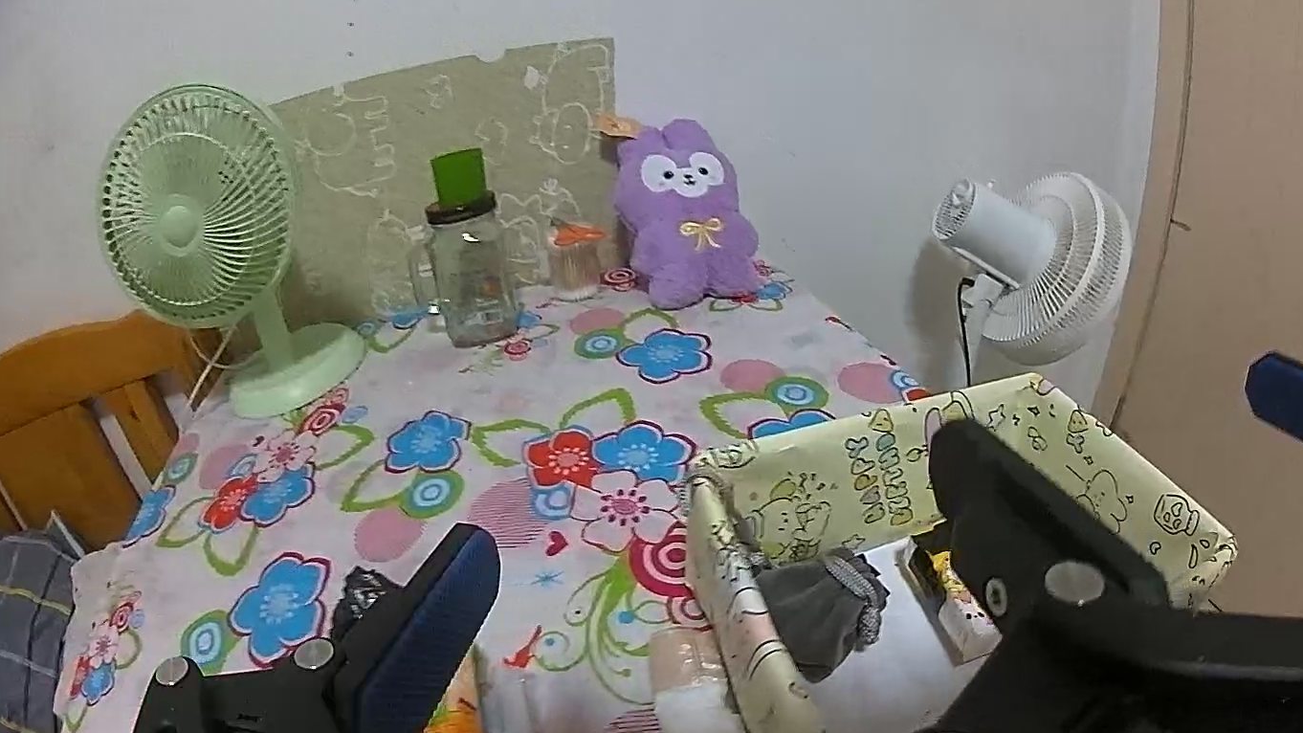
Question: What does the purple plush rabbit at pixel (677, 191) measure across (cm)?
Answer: 11.9 cm

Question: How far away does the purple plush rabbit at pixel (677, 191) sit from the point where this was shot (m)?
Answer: 0.591 m

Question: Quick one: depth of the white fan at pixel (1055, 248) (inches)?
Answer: 27.6 in

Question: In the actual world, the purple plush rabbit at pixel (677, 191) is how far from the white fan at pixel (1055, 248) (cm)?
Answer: 50.1 cm

